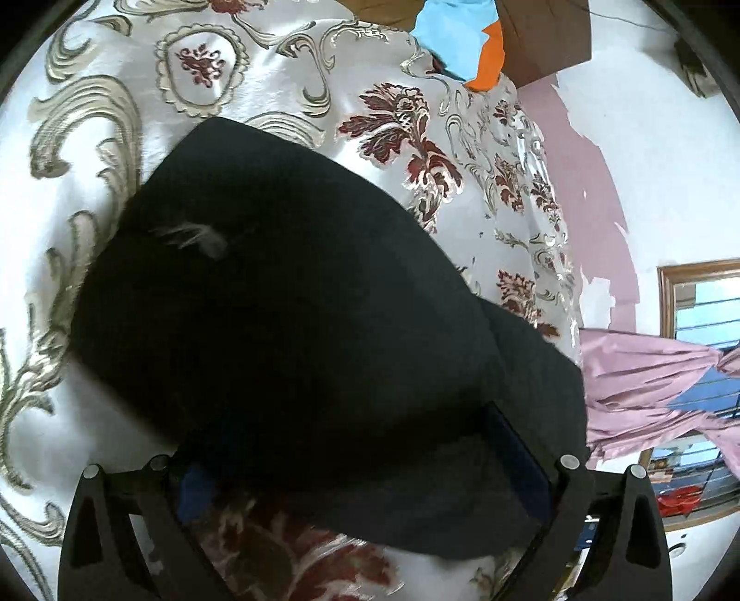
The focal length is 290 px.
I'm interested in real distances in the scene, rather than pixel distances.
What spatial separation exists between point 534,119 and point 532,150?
0.349m

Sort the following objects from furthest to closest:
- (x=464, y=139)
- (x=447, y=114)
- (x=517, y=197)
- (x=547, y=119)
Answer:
(x=547, y=119) > (x=517, y=197) > (x=464, y=139) > (x=447, y=114)

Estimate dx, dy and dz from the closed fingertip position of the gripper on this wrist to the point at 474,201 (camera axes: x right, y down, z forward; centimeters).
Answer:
(10.6, -15.2, 11.4)

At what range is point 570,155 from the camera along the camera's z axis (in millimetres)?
734

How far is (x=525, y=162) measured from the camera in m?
0.605

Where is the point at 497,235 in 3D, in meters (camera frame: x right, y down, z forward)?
(0.157, -0.103, 0.302)

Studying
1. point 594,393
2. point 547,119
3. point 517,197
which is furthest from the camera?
point 594,393

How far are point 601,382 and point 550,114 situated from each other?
111.0 centimetres

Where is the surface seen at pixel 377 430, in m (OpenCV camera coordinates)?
(0.004, 0.040, 0.100)

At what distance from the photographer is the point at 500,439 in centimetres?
8.9

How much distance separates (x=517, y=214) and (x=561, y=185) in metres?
0.758

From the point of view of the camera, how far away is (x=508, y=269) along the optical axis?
294 mm

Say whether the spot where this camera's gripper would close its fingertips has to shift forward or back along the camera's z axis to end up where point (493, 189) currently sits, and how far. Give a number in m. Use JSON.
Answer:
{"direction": "forward", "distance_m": 0.190}

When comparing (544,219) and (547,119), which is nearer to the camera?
(544,219)

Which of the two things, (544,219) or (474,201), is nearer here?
(474,201)

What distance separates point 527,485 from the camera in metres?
0.065

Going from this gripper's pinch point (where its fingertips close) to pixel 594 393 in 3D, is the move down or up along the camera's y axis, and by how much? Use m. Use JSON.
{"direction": "down", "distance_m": 0.273}

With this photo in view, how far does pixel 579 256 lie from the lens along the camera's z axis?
863mm

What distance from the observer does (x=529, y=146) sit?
628mm

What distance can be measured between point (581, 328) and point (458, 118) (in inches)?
42.84

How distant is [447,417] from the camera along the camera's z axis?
0.351 ft

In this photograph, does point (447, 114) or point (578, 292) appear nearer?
point (447, 114)

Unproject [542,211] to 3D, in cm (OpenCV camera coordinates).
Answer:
(47.5, -29.6, 61.7)

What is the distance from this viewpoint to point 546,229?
2.037ft

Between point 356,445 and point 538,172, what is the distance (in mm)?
877

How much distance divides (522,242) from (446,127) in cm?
21.7

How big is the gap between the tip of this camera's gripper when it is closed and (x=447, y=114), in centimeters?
26.0
